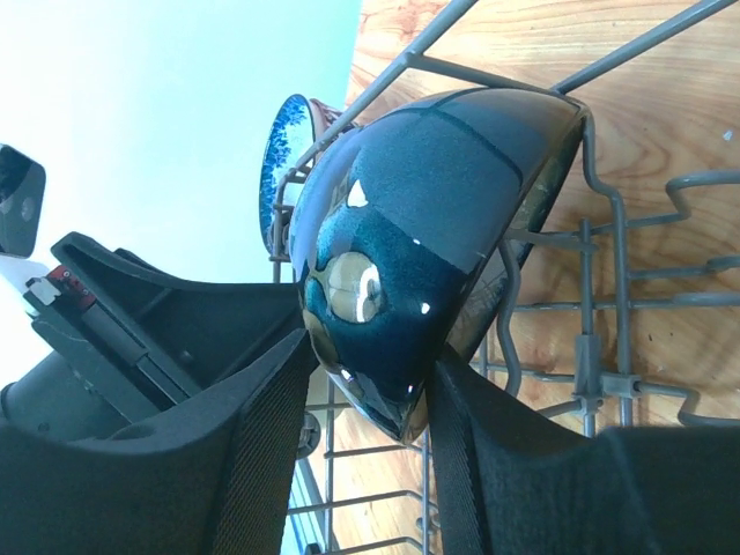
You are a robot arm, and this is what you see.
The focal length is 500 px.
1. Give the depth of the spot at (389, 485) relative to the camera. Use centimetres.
35.6 cm
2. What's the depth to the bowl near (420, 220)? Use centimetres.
11.2 cm
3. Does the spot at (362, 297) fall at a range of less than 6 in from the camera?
yes
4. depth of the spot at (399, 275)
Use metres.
0.112 m
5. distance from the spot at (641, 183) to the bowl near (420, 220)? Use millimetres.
109 mm
